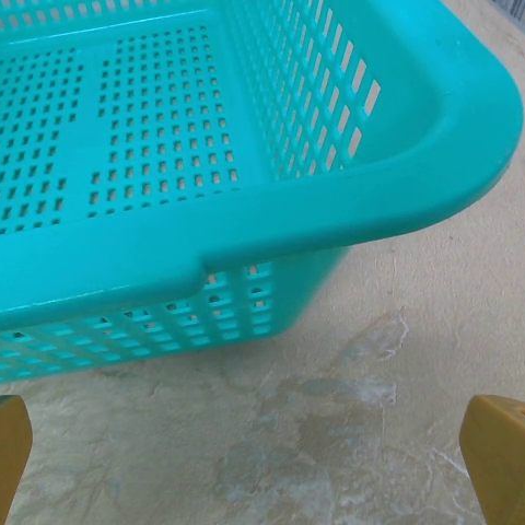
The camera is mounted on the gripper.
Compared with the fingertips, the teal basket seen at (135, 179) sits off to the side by 2.3 in left.
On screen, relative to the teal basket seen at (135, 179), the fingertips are lower.
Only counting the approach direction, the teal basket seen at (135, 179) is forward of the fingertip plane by 5.9 in.
